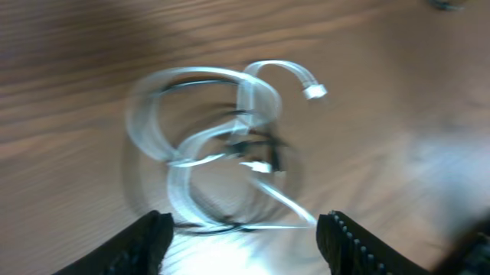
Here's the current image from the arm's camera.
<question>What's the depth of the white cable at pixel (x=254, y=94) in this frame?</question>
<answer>11.5 inches</answer>
